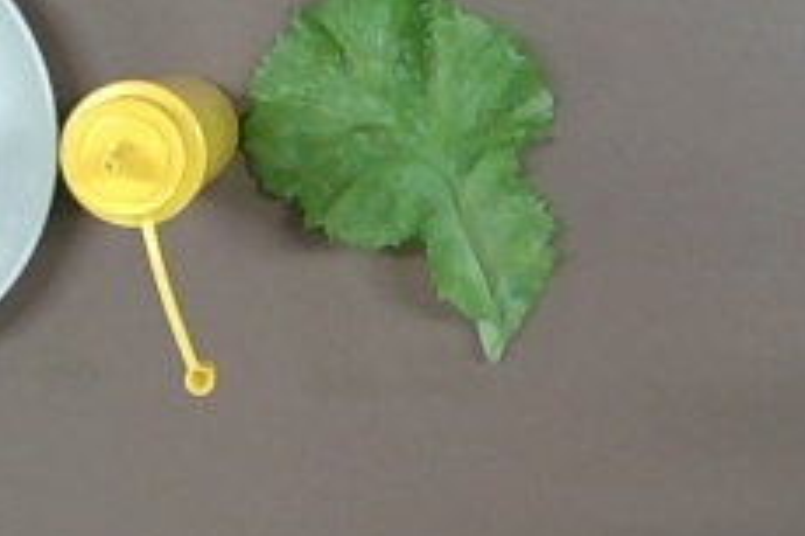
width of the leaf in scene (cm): 14.2
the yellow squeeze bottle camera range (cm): 42.9
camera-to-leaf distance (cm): 56.9
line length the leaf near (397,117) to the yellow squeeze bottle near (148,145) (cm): 16.3
